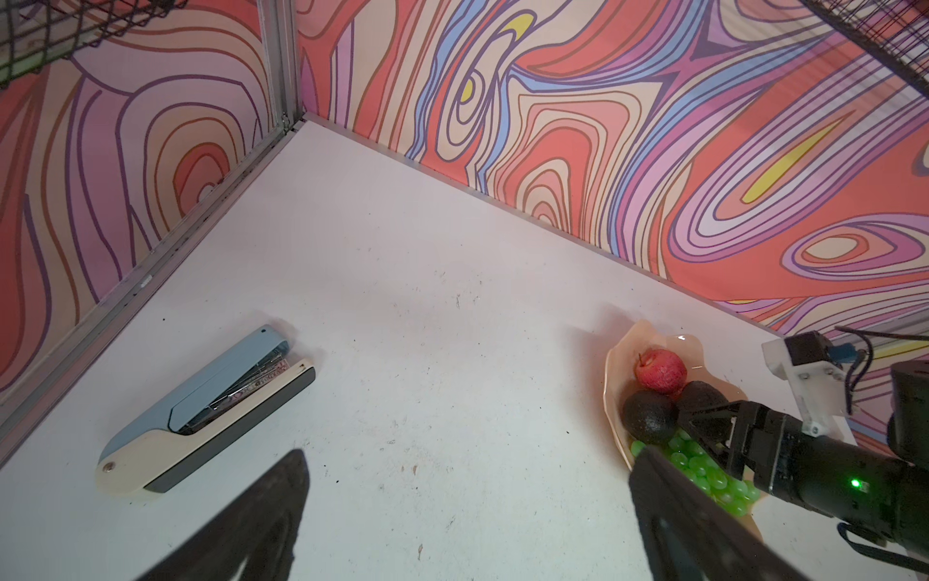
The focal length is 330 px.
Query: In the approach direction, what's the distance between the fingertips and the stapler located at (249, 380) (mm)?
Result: 171
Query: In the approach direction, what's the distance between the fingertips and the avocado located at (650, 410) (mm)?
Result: 231
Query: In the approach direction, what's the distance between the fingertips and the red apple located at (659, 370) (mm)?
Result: 280
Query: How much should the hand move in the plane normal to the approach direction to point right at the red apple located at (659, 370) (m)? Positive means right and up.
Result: 0.264, -0.203
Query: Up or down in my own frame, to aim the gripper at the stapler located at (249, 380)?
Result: down
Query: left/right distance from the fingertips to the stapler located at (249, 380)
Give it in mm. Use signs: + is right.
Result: -197
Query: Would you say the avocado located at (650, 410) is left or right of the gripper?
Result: right
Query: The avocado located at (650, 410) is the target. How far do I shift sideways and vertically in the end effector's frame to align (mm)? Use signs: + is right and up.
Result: 230, -221
